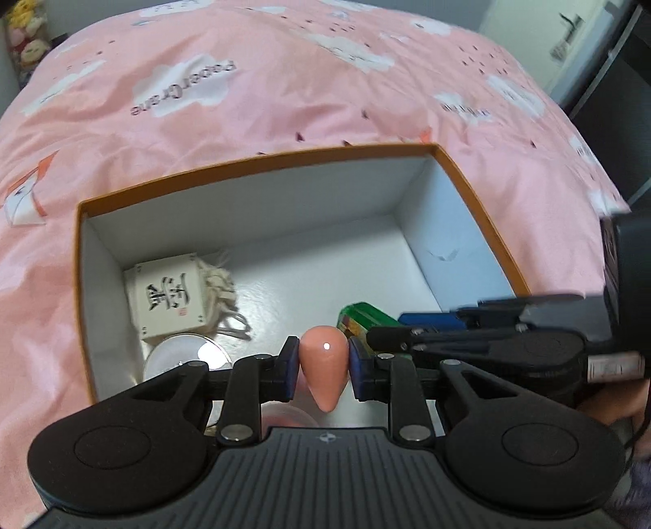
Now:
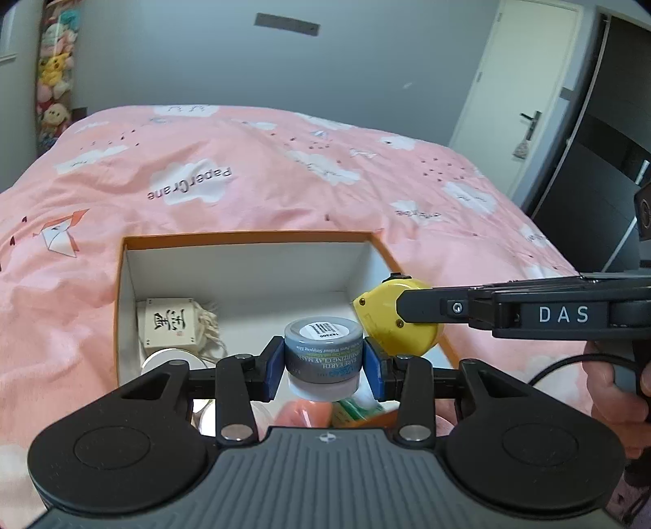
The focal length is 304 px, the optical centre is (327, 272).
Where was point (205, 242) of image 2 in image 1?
[200, 182]
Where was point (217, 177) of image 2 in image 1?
[217, 74]
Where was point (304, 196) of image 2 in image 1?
[332, 87]
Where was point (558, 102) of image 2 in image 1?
[602, 13]
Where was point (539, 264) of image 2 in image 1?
[601, 190]
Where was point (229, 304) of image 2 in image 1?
[246, 247]
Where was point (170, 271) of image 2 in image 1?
[158, 227]
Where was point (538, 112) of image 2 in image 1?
[579, 17]
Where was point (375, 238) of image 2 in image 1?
[441, 152]
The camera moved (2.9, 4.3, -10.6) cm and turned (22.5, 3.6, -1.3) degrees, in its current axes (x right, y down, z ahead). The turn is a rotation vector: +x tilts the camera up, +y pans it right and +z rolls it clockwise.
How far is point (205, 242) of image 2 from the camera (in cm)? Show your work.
In image 1: (200, 182)
Lens distortion: too large to triangulate
Estimated depth ≈ 29.6 cm
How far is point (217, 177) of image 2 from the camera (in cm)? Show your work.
In image 1: (217, 74)
Lens distortion: too large to triangulate
Estimated depth ≈ 54.3 cm
